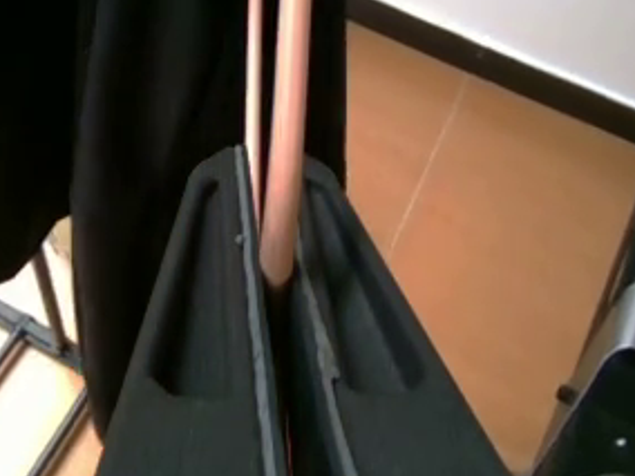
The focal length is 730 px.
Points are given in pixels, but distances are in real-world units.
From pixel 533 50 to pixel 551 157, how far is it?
23.2 cm

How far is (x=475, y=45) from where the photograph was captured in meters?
1.620

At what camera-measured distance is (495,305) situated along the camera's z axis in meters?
1.433

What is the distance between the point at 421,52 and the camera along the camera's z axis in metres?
1.708

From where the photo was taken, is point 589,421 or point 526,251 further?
point 526,251

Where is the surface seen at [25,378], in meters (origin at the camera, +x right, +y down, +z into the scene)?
(-0.509, 0.247, 1.211)

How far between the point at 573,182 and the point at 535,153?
0.097 meters

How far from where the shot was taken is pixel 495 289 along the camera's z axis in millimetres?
1449

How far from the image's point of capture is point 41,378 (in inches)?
47.90

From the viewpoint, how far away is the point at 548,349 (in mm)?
1406

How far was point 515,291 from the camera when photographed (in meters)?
1.453

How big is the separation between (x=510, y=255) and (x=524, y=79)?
0.405m

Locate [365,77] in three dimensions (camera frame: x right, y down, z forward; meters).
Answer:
(0.103, -0.368, 1.665)

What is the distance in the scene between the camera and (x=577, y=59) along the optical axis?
1.548 metres

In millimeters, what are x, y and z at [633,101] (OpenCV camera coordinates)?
(632, -280, 1564)

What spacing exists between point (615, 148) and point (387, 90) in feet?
1.654

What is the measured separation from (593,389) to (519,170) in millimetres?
1196

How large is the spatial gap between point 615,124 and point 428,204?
0.440 metres

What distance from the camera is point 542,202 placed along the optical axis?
61.67 inches
